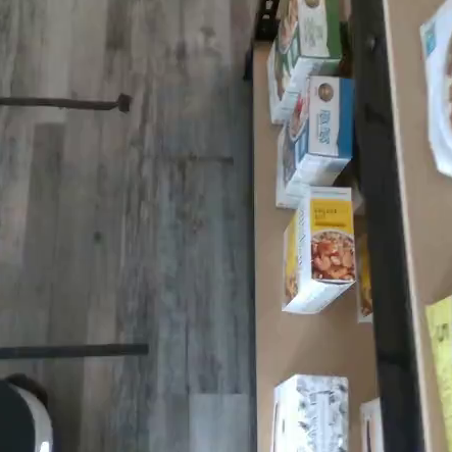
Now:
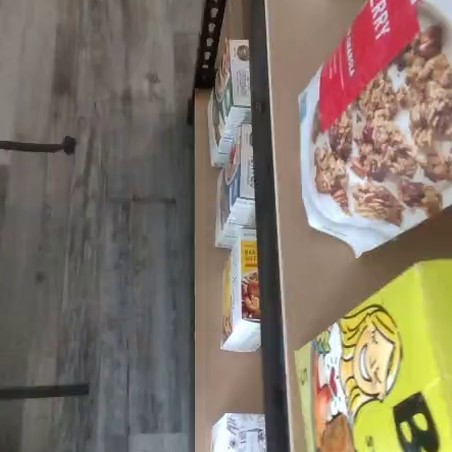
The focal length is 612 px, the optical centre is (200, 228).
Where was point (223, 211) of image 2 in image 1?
[287, 169]
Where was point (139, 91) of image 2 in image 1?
[194, 45]
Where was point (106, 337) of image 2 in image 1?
[164, 297]
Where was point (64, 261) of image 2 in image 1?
[121, 221]
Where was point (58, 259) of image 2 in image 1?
[115, 219]
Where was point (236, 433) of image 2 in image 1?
[306, 394]
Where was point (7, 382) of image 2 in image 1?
[68, 340]
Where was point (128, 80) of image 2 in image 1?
[182, 34]
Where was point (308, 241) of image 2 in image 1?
[435, 187]
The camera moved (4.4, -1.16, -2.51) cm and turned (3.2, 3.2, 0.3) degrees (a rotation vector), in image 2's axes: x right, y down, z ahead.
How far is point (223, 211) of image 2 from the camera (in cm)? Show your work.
In image 1: (287, 169)
Lens distortion: small
Corrected for the turn = (287, 169) rotated by (-3.2, -3.2, -0.3) degrees = (252, 203)
Disparity in x = 252 - 223 = 29 px
Pixels from centre = 252 - 200 = 52 px
Depth = (focal length * move right - pixels from centre * move ahead) / disparity = (612 * 4.4 - 52 * (-2.51)) / 29 = (2692.8 - (-130.52)) / 29 = 2823.32 / 29 = 97.4 cm
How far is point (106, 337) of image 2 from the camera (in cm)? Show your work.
In image 1: (164, 297)
Lens distortion: small
Corrected for the turn = (164, 297) rotated by (-3.2, -3.2, -0.3) degrees = (130, 333)
Disparity in x = 130 - 106 = 24 px
Pixels from centre = 130 - 200 = -70 px
Depth = (focal length * move right - pixels from centre * move ahead) / disparity = (612 * 4.4 - (-70) * (-2.51)) / 24 = (2692.8 - 175.7) / 24 = 2517.1 / 24 = 104.9 cm
